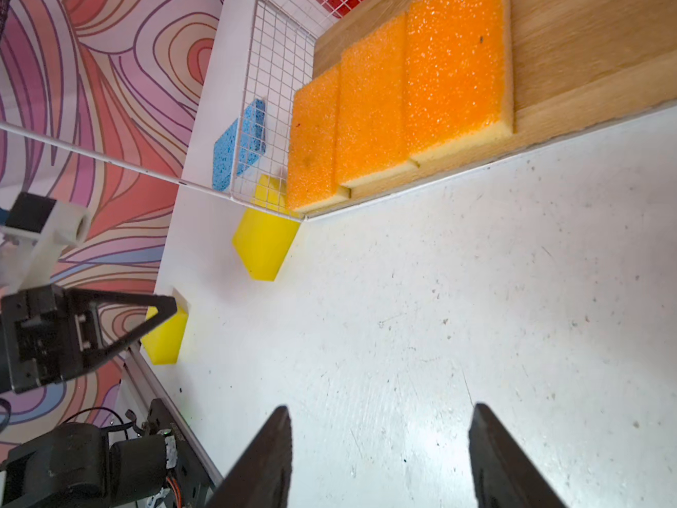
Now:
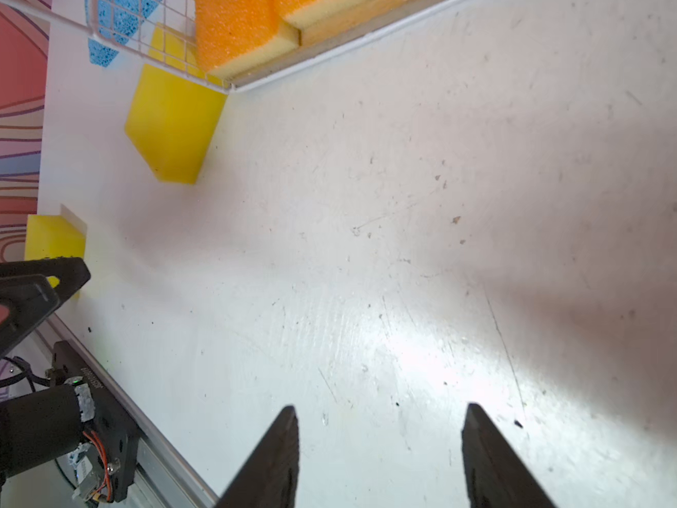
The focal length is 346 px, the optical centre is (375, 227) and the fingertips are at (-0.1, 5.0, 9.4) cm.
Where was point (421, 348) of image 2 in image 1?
[422, 415]
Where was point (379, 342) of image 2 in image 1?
[394, 409]
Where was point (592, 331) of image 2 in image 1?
[530, 407]
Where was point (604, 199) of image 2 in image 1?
[533, 315]
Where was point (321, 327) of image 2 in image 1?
[354, 396]
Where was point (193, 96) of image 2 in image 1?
[279, 223]
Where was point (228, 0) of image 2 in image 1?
[307, 170]
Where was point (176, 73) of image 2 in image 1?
[270, 212]
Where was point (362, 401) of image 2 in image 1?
[380, 457]
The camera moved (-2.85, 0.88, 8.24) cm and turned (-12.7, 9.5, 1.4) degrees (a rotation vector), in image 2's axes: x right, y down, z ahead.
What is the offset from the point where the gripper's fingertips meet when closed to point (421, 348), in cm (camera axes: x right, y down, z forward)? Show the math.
In image 1: (422, 415)
Lens distortion: small
Corrected for the turn = (422, 415) rotated by (12.7, -9.5, -1.4) degrees = (366, 323)
Parallax in x = 366 - 421 = -55 px
Pixels from centre = 366 - 375 = -9 px
Depth = (focal length * move right - pixels from centre * move ahead) / parallax = (346 * (-2.85) - (-9) * 8.24) / (-55) = (-986.1 - (-74.16)) / (-55) = -911.94 / (-55) = 16.6 cm
Right of the camera: about 2.2 cm
Down from the camera: about 5.5 cm
Offset = (right, down, depth) - fingertips = (2.2, 5.5, 16.6) - (-0.1, 5.0, 9.4) = (2.3, 0.5, 7.2) cm
Is that point where the fingertips would close? no
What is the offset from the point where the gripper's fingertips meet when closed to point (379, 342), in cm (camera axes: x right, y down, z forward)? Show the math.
In image 1: (394, 409)
Lens distortion: small
Corrected for the turn = (394, 409) rotated by (12.7, -9.5, -1.4) degrees = (340, 321)
Parallax in x = 340 - 379 = -39 px
Pixels from centre = 340 - 375 = -35 px
Depth = (focal length * move right - pixels from centre * move ahead) / parallax = (346 * (-2.85) - (-35) * 8.24) / (-39) = (-986.1 - (-288.4)) / (-39) = -697.7 / (-39) = 17.9 cm
Right of the camera: about 0.2 cm
Down from the camera: about 5.6 cm
Offset = (right, down, depth) - fingertips = (0.2, 5.6, 17.9) - (-0.1, 5.0, 9.4) = (0.3, 0.6, 8.5) cm
Is that point where the fingertips would close? no
